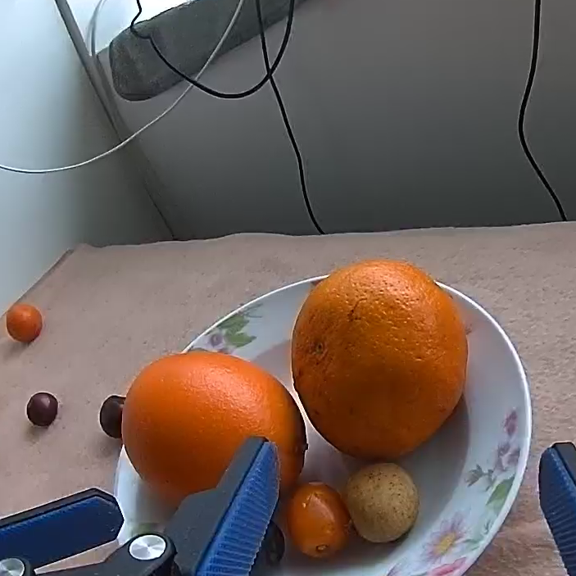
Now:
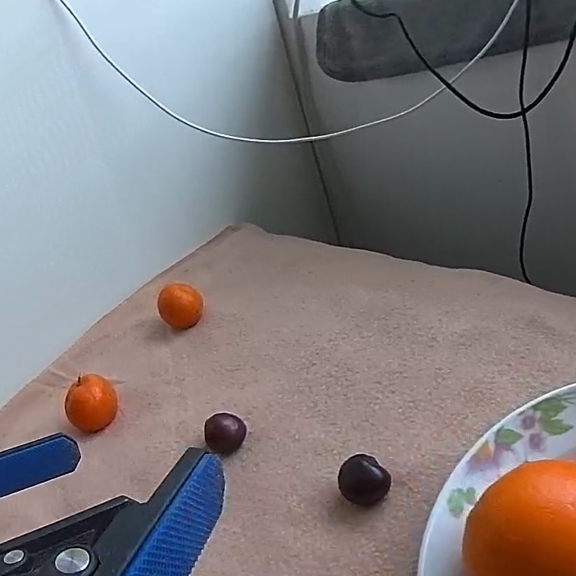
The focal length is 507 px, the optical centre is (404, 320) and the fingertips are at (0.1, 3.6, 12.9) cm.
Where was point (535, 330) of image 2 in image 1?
[269, 269]
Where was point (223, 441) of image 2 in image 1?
[42, 415]
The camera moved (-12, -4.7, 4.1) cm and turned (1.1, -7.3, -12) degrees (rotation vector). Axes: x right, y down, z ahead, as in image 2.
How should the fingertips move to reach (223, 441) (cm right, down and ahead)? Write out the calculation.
Same point in image 1: (42, 415)
Lens distortion: too large to triangulate
Estimated depth ≈ 26.5 cm
Right of the camera ≈ -10.1 cm
Down from the camera ≈ 6.7 cm
From the fingertips = (right, down, depth) - fingertips = (-10.1, 6.7, 26.5) - (0.1, 3.6, 12.9) = (-10.2, 3.1, 13.6) cm
Is that point where the fingertips would close? no
